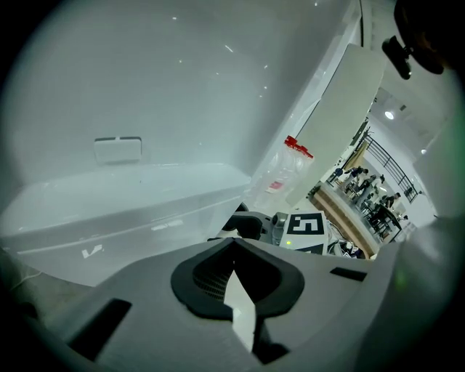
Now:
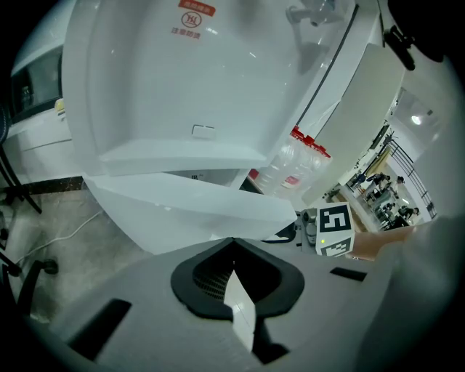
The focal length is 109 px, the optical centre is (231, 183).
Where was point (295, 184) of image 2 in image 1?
[279, 189]
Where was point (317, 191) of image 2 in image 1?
[300, 192]
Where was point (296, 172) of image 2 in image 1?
[279, 176]
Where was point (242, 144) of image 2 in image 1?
[209, 160]
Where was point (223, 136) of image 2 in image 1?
[167, 153]
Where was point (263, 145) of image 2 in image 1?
[245, 159]
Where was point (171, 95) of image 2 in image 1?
out of view
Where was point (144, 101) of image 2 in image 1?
out of view
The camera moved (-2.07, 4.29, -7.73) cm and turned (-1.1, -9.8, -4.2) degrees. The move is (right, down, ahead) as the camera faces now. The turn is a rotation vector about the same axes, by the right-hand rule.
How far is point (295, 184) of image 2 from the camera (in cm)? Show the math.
Match in image 1: (279, 189)
Lens distortion: too large to triangulate
Depth ≈ 72.3 cm
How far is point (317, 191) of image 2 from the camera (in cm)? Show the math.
Match in image 1: (300, 192)
Lens distortion: too large to triangulate
Depth ≈ 87.1 cm
